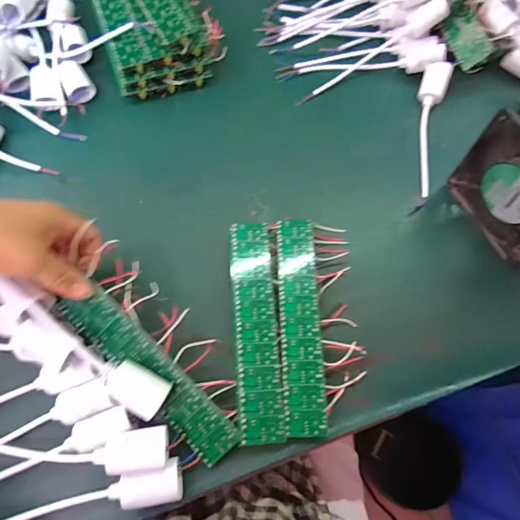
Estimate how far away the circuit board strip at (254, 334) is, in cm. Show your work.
Edge pixels: (246, 224), (264, 445)
Actual span ≈ 20.7 cm
Apparent span = √((264 - 246)² + (445 - 224)²) = 222 px
Focal length ≈ 400 px
Depth = focal length × actual span / apparent span = 400 × 20.7 / 222 = 37.3 cm
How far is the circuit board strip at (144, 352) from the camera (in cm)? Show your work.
Edge pixels: (68, 300), (222, 459)
Actual span ≈ 18.3 cm
Apparent span = √((222 - 68)² + (459 - 300)²) = 221 px
Depth = focal length × actual span / apparent span = 400 × 18.3 / 221 = 33.1 cm
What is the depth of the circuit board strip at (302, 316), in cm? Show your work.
Edge pixels: (292, 219), (309, 438)
Actual span ≈ 20.8 cm
Apparent span = √((309 - 292)² + (438 - 219)²) = 220 px
Depth = focal length × actual span / apparent span = 400 × 20.8 / 220 = 37.8 cm
